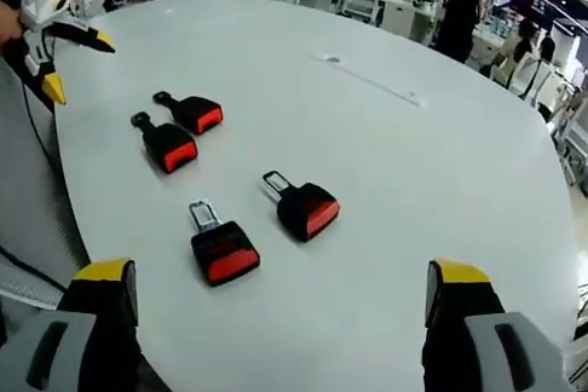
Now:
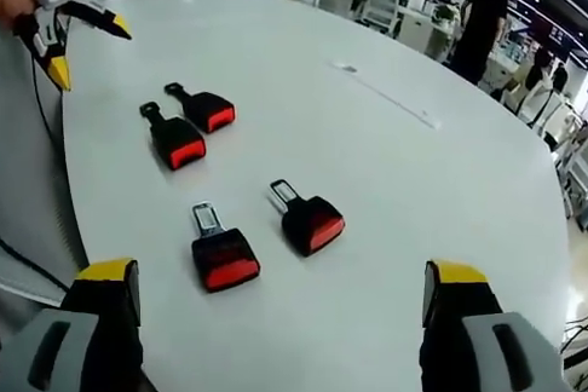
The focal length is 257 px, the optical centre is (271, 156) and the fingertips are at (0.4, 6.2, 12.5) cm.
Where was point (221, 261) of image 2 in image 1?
[220, 254]
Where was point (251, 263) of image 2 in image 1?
[250, 253]
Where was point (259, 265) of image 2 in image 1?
[258, 255]
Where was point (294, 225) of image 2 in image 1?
[289, 213]
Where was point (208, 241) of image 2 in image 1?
[207, 235]
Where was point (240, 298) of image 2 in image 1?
[242, 289]
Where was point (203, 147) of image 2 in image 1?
[195, 148]
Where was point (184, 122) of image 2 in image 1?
[174, 127]
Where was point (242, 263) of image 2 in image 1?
[241, 253]
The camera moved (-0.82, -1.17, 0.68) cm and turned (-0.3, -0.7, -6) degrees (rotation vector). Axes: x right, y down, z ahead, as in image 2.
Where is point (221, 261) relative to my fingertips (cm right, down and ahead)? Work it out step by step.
In image 1: (220, 254)
Lens distortion: too large to triangulate
Estimated depth ≈ 20.6 cm
Right of the camera ≈ -4.4 cm
Down from the camera ≈ 9.2 cm
From the fingertips = (right, down, depth) - fingertips = (-4.4, 9.2, 20.6) - (0.4, 6.2, 12.5) = (-4.8, 3.0, 8.1) cm
Would the fingertips close on that exact spot? no
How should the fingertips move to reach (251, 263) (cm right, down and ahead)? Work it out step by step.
In image 1: (250, 253)
Lens distortion: too large to triangulate
Estimated depth ≈ 21.1 cm
Right of the camera ≈ -1.8 cm
Down from the camera ≈ 9.4 cm
From the fingertips = (right, down, depth) - fingertips = (-1.8, 9.4, 21.1) - (0.4, 6.2, 12.5) = (-2.2, 3.2, 8.6) cm
Would the fingertips close on that exact spot? no
